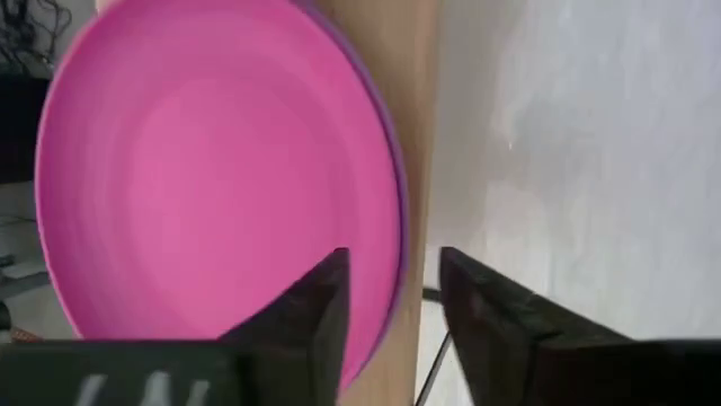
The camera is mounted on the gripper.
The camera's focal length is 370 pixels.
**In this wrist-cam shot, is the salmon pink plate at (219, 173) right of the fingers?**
No

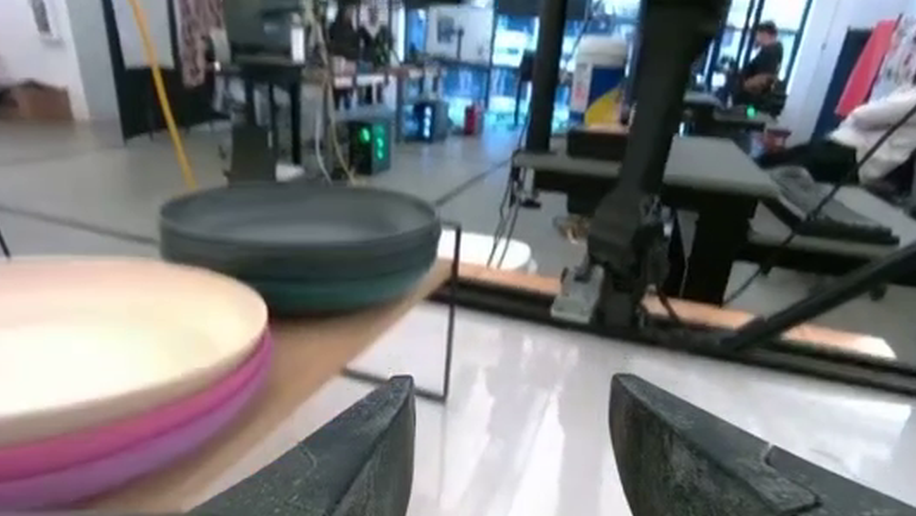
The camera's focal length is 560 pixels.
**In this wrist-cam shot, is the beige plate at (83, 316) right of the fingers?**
No

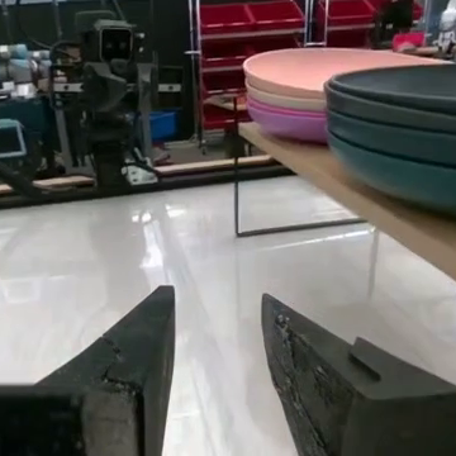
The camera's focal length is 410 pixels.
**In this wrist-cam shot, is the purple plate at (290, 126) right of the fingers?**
Yes

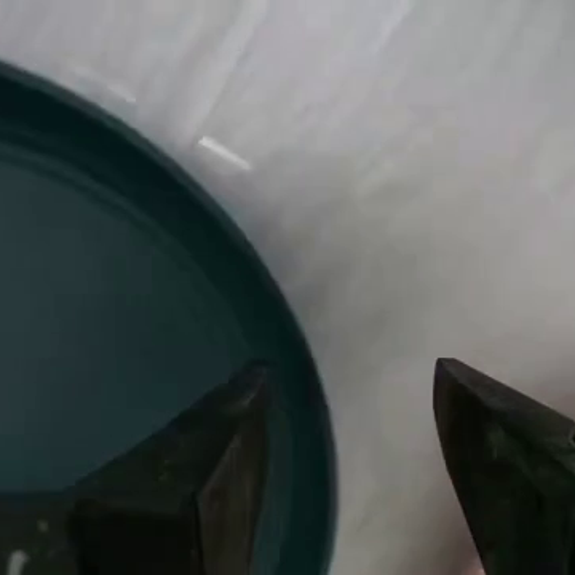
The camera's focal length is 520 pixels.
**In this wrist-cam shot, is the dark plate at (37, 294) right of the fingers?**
No

